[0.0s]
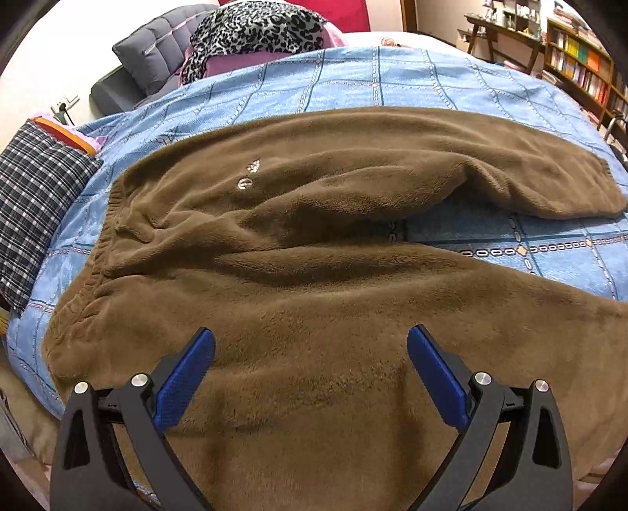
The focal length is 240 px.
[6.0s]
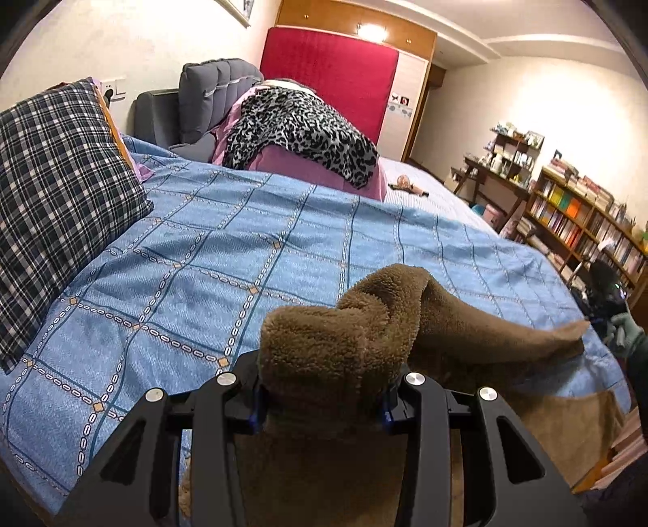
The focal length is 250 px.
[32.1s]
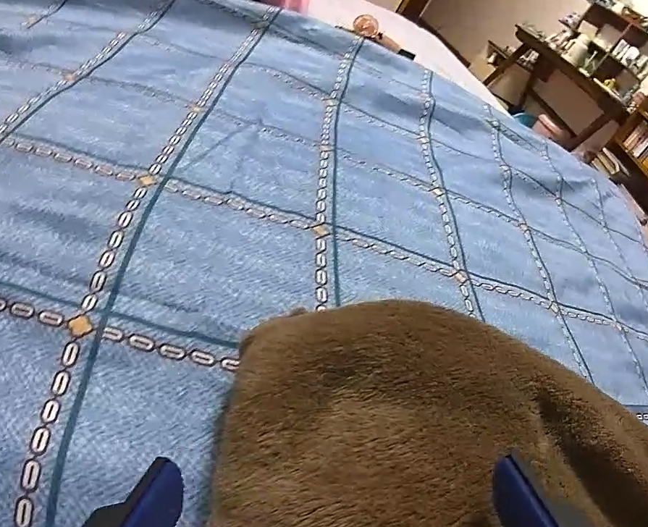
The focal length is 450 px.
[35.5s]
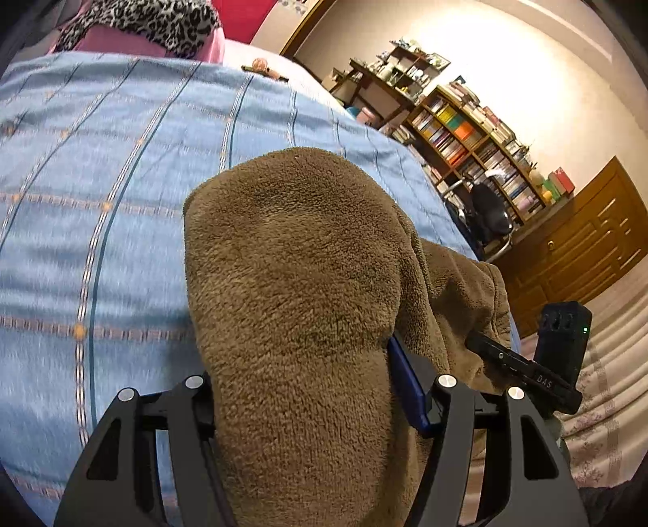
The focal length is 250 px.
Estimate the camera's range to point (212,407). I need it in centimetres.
Roughly 7 centimeters
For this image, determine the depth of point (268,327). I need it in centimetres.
Roughly 8 centimeters
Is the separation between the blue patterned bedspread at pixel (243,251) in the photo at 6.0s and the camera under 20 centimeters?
No
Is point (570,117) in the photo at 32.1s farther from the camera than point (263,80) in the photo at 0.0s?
Yes
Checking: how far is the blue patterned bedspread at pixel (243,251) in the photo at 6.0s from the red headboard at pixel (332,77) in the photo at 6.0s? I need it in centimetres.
Roughly 326 centimeters
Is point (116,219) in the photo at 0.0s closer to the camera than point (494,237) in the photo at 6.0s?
Yes
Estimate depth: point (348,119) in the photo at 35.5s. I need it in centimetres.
Roughly 65 centimeters
